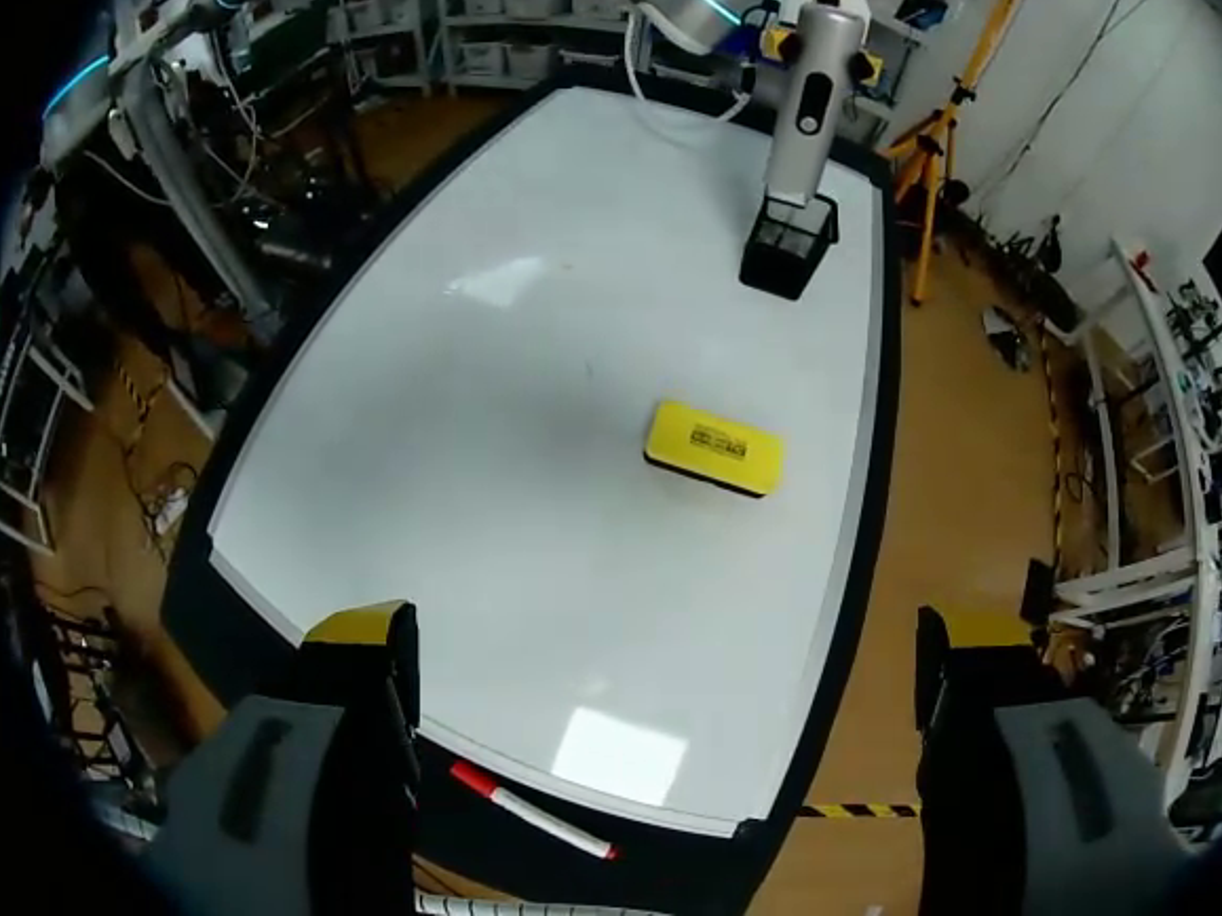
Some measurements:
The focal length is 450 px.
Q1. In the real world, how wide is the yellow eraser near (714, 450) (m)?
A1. 0.050 m

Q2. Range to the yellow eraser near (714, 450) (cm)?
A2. 34.9 cm

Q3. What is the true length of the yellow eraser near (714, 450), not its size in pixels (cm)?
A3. 11.0 cm

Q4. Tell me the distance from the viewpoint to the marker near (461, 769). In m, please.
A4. 0.231 m

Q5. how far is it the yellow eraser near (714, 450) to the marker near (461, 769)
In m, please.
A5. 0.330 m

